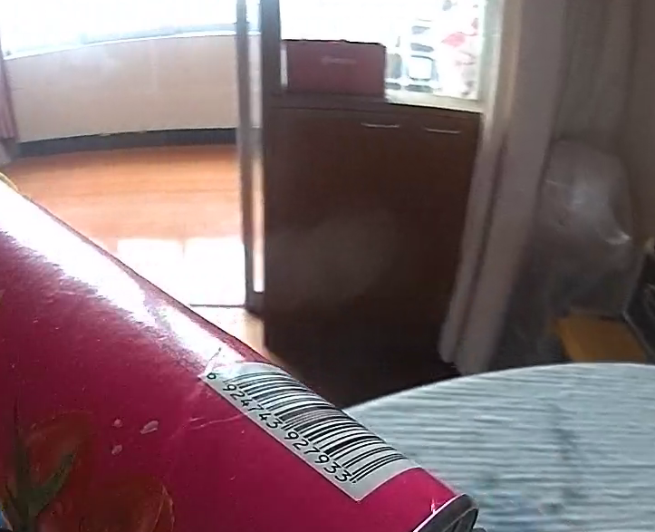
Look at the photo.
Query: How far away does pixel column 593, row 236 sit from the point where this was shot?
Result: 1.23 meters
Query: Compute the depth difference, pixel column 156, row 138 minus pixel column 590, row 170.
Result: 2.51 meters
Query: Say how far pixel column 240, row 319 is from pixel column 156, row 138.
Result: 2.34 meters
